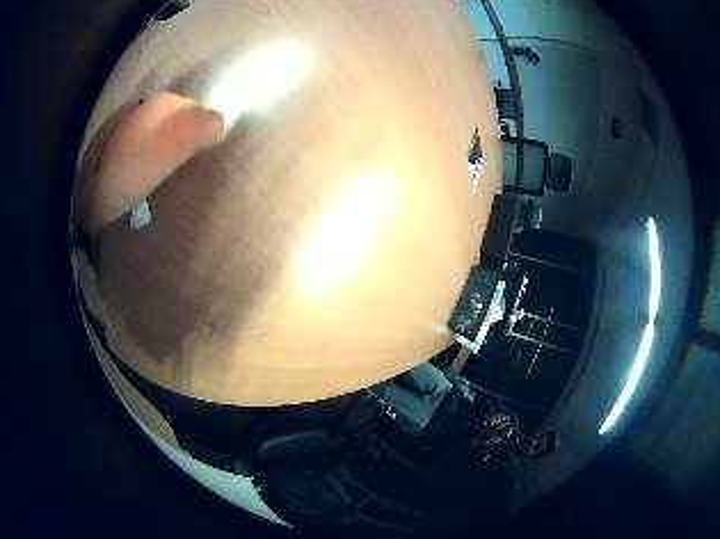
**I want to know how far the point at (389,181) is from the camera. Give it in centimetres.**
18.5 centimetres

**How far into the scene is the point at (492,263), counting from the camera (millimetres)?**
759 millimetres

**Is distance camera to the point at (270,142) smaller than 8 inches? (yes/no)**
Yes

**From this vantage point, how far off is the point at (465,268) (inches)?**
23.6 inches

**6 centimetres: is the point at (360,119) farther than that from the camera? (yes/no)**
Yes

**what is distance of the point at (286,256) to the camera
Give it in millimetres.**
142 millimetres

